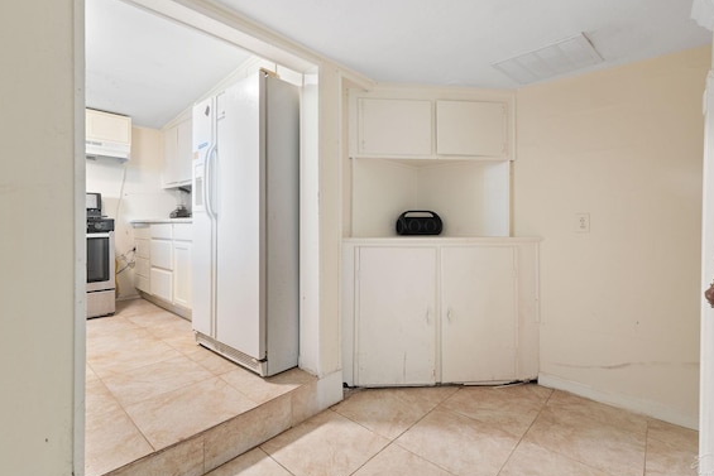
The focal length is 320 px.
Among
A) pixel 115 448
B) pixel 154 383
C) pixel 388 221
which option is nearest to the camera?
pixel 115 448

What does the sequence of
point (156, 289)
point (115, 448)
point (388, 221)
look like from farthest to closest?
point (156, 289) > point (388, 221) > point (115, 448)

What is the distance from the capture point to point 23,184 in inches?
36.1

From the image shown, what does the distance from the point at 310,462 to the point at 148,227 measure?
3.06 m

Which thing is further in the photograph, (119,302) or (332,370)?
(119,302)

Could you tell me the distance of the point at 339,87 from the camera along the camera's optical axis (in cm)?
194

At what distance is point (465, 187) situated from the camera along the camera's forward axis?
258 cm

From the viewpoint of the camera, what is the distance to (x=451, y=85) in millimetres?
2205

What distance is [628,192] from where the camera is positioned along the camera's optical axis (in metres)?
1.86

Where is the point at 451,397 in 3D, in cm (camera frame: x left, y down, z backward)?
(-59, 99, -204)

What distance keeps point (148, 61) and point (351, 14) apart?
5.39ft

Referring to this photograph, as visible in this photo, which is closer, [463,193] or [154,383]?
[154,383]

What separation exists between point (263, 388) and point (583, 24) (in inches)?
94.9

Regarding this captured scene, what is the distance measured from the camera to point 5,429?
0.91 m

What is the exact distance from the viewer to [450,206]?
2.67m

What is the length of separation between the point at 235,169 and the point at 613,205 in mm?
2278

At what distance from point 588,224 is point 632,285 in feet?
1.37

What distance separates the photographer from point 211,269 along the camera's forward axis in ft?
6.99

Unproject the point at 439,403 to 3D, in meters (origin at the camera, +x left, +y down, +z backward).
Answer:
(-0.50, 0.99, -1.97)

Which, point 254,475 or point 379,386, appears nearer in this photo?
point 254,475

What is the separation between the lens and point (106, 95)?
2844 mm

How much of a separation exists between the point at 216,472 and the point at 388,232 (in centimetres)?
176

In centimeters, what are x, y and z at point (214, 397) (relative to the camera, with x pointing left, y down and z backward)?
(73, 81, -167)
